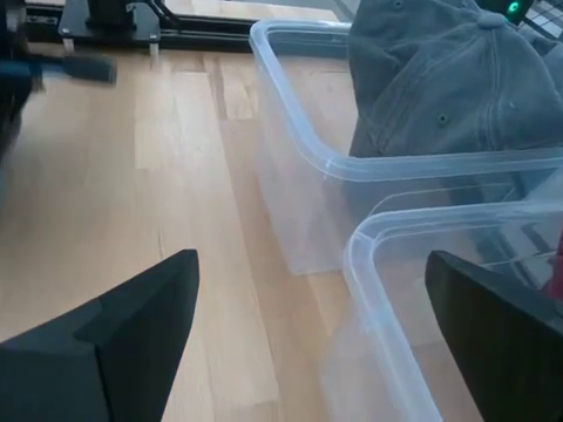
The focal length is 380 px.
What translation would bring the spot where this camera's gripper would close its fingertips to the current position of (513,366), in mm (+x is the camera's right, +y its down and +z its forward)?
(35, 12, -35)

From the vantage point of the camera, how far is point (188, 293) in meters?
0.094

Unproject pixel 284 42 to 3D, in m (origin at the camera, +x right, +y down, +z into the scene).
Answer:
(0.002, -0.145, 0.328)

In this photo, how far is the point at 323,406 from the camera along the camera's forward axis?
0.264 meters

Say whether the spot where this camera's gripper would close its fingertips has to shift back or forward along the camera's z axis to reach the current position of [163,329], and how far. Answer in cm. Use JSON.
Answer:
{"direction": "back", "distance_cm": 2.9}

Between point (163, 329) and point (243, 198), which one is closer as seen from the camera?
point (163, 329)

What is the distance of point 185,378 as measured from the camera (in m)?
0.260

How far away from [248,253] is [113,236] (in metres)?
0.117

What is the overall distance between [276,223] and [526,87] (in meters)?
0.223

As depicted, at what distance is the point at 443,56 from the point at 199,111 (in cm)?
29.8

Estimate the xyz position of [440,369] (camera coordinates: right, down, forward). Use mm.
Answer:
(126, 126, 300)

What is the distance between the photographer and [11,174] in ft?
1.162

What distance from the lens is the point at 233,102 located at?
499 mm

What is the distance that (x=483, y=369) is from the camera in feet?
0.272

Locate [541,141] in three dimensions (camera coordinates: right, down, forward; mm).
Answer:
(166, -45, 242)

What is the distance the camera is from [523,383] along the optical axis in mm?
72

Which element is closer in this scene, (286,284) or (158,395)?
(158,395)

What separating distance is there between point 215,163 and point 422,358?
0.274m

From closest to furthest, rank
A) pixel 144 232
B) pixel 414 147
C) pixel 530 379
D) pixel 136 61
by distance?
pixel 530 379, pixel 414 147, pixel 144 232, pixel 136 61

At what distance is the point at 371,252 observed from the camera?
0.596 feet

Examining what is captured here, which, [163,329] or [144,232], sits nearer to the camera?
[163,329]

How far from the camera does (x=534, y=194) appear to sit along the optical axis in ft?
0.878

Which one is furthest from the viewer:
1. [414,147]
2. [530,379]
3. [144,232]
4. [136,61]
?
[136,61]

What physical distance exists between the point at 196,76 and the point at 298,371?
0.414m

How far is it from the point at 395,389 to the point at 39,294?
0.264 meters

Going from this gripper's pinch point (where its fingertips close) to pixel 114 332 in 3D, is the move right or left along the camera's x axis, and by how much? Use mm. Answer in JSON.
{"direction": "left", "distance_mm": 37}

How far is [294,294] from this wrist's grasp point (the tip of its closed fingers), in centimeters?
21.8
